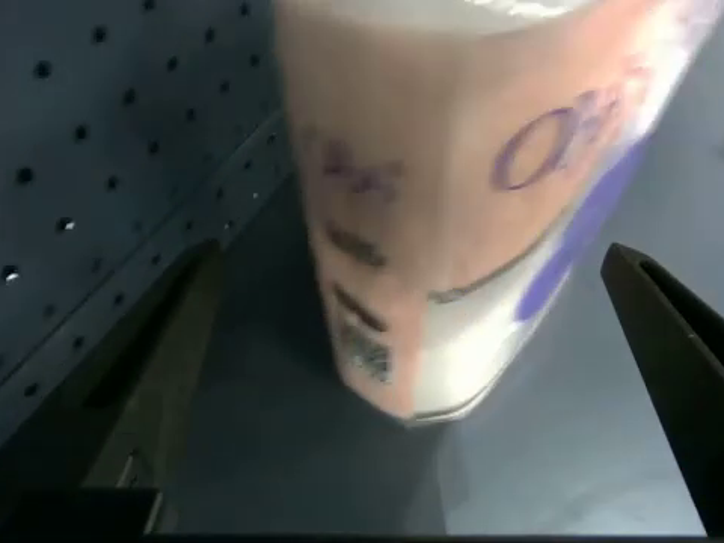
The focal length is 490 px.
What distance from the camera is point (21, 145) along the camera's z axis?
17.5 centimetres

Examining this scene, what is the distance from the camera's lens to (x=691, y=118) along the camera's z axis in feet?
1.14

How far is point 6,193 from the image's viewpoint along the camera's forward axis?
175 mm

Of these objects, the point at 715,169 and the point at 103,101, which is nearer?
the point at 103,101

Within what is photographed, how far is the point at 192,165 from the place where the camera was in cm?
24.9

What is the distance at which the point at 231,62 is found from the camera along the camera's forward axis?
0.25 meters

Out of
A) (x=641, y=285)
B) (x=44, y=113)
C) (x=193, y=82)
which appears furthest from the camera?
(x=193, y=82)

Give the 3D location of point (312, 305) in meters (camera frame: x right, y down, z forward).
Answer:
(-0.027, 0.019, 0.276)

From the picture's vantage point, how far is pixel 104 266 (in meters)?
0.22

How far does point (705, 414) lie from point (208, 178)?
23.8 centimetres

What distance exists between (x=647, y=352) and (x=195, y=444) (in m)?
0.20

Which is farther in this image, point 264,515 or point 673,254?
point 673,254

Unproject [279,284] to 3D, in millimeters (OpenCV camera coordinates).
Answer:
(-47, 8, 286)

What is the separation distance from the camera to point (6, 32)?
15.9 centimetres

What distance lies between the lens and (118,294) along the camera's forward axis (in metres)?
0.23

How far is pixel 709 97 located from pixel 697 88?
0.01 meters

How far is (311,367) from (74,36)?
16.9cm
